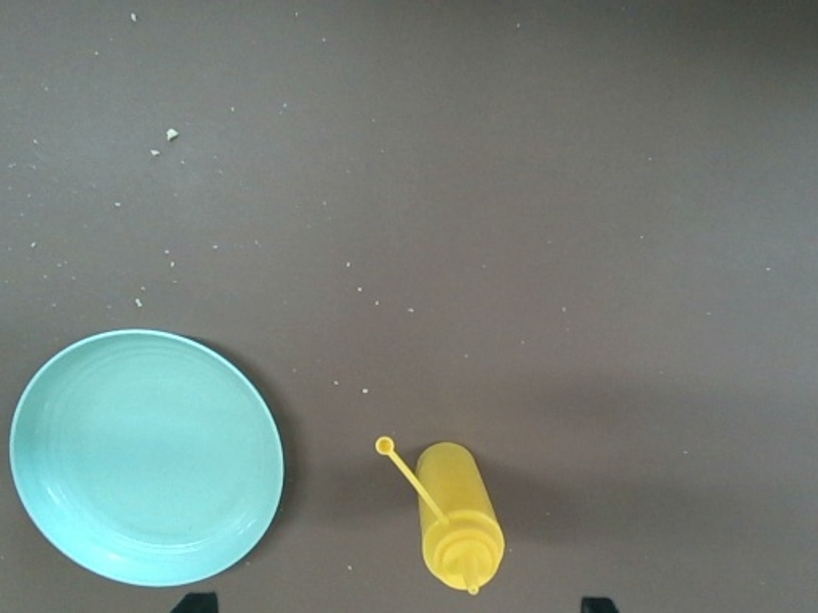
**how wide the mint-green plate is? Use m.**
0.197 m

**How far off is the mint-green plate from whoever took this picture? Use m.**
0.471 m

**How far apart, point to point, are the yellow squeeze bottle at 462,535 and the mint-green plate at 146,447? Use m.**
0.273 m

**What's the depth to the yellow squeeze bottle? Use m.**
0.343 m

